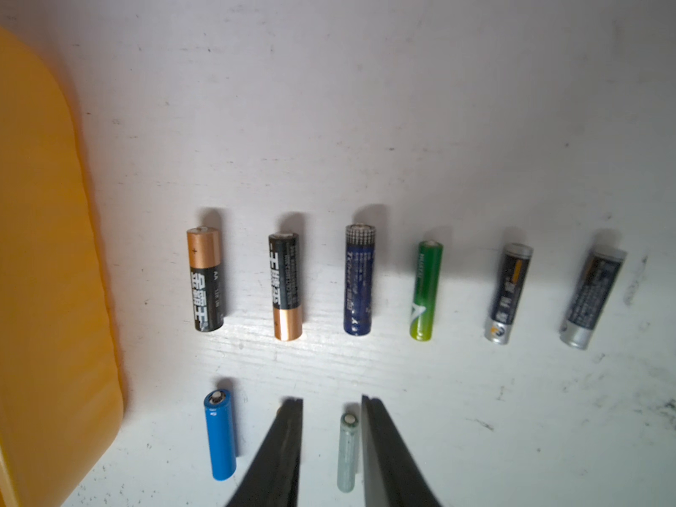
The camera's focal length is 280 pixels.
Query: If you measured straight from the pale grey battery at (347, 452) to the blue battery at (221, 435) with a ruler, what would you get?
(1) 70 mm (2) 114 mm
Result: (1)
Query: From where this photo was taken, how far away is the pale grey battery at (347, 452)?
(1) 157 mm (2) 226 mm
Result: (1)
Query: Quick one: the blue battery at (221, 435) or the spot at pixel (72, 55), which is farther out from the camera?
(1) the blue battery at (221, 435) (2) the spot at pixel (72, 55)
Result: (1)
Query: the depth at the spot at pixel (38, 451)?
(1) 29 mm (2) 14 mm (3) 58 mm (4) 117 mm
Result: (4)
